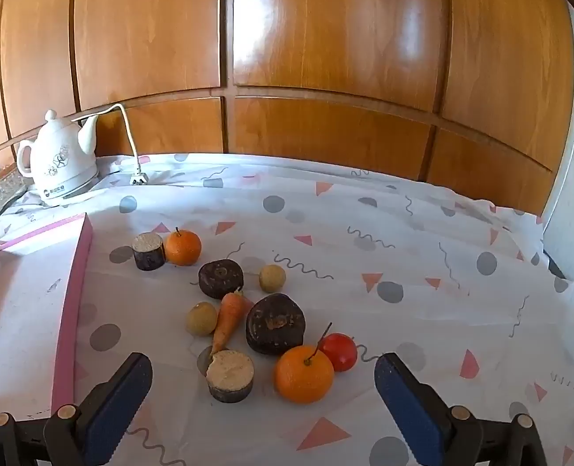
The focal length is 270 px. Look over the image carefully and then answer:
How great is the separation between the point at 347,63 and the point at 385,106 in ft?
0.335

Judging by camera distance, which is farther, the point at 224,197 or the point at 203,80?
the point at 203,80

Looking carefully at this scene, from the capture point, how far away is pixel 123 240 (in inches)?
11.70

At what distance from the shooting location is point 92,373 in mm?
149

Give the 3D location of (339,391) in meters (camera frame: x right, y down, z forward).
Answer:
(0.041, 0.113, 0.170)

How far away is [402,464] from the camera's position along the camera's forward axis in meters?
0.119

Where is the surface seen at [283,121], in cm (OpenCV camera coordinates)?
(-0.3, -20.5, 46.9)

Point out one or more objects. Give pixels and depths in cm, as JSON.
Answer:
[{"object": "patterned tablecloth", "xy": [357, 240], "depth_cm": 34.4}, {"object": "dark cut cylinder", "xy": [148, 251], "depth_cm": 24.9}, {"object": "carrot", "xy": [230, 319], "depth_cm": 20.5}, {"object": "red tomato", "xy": [340, 351], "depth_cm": 18.0}]

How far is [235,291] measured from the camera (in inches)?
8.98

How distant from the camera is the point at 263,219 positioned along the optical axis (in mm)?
360

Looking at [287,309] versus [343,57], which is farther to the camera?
[343,57]

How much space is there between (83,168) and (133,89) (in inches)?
7.56

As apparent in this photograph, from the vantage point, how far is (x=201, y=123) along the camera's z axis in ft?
1.576

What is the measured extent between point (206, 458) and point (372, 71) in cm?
54.3

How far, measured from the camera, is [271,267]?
0.255 m

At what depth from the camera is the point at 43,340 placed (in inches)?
6.25

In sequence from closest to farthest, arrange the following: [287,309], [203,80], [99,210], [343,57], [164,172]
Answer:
[287,309] < [99,210] < [343,57] < [203,80] < [164,172]

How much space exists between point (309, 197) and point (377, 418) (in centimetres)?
30.1
